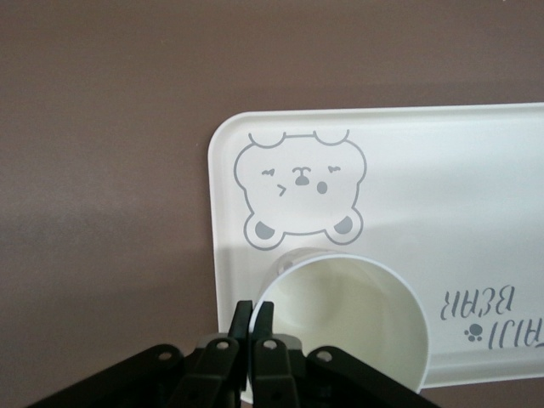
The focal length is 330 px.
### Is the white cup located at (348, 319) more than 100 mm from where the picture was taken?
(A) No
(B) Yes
(B) Yes

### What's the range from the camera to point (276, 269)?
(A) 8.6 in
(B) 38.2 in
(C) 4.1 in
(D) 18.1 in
(A) 8.6 in

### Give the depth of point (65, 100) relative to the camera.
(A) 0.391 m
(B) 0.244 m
(B) 0.244 m

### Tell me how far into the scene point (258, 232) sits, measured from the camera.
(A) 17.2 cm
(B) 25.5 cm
(B) 25.5 cm

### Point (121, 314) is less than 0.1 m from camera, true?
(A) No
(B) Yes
(A) No

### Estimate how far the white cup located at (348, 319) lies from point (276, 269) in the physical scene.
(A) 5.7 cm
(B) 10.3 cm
(A) 5.7 cm

